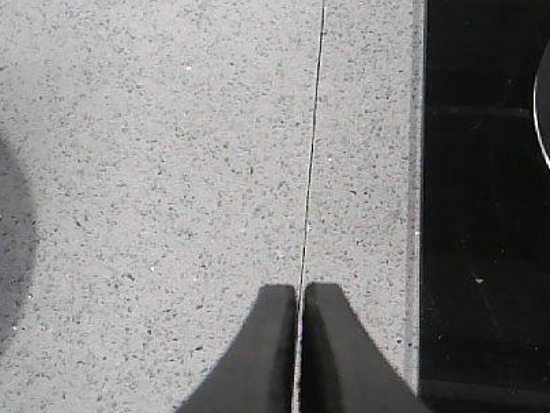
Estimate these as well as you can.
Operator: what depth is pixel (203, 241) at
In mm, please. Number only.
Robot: 359
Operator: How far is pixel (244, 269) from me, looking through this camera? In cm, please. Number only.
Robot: 35.2
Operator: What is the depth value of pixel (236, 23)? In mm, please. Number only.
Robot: 404
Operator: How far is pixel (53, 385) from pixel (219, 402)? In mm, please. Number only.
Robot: 288
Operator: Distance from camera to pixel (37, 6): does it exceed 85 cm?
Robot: no
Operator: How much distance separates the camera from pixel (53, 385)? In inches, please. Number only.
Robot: 13.5
